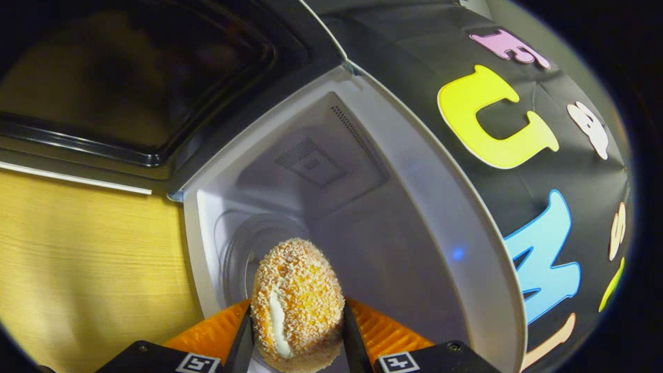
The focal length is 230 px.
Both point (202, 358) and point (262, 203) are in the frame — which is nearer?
point (202, 358)

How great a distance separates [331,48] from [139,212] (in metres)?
0.244

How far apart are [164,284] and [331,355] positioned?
6.59 inches

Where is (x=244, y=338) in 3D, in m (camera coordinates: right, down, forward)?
(-0.040, 0.084, 0.080)

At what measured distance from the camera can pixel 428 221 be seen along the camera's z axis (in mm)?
105

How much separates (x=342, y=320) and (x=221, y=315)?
7.0 centimetres

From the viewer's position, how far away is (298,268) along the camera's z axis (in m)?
0.113

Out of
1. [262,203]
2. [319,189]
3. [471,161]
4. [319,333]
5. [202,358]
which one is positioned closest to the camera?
[202,358]

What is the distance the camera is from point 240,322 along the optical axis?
9.3cm

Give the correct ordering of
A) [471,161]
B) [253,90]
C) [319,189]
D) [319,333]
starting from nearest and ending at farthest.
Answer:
[319,333], [253,90], [319,189], [471,161]

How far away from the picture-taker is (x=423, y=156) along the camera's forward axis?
0.116 m

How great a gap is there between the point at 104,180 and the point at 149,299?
0.131m

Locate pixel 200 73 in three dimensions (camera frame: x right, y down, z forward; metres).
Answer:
(-0.084, -0.092, 0.118)

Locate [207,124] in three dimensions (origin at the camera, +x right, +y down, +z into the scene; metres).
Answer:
(-0.098, -0.060, 0.156)

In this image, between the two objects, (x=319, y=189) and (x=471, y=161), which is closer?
(x=319, y=189)

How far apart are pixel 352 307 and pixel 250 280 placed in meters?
0.118

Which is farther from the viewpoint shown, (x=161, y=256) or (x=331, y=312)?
(x=161, y=256)

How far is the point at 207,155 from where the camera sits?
0.181m

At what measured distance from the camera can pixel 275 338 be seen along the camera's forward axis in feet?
0.289

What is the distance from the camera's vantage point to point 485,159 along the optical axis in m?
0.467

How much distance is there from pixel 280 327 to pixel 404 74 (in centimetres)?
69.8

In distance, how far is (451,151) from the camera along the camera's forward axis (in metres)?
0.508

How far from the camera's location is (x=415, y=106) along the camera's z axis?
0.550 m
